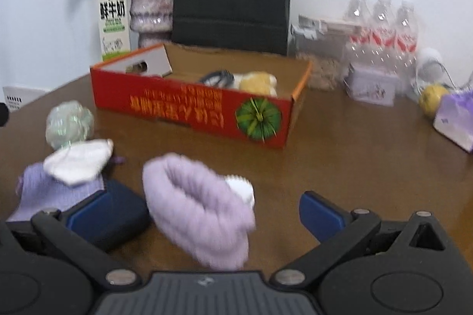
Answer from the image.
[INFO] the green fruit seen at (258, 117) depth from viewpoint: 34.6 cm
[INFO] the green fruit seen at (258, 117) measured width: 5.5 cm
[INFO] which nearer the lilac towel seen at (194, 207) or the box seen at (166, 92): the lilac towel
